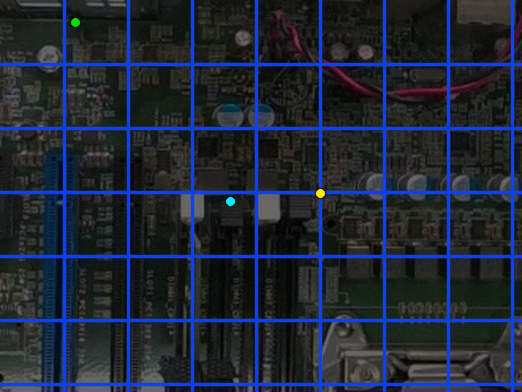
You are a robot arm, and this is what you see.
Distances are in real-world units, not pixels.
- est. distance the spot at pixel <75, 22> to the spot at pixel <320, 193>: 9.4 cm.
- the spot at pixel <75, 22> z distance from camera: 18.5 cm.
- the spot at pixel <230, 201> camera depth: 17.8 cm.
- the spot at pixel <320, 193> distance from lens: 20.1 cm.
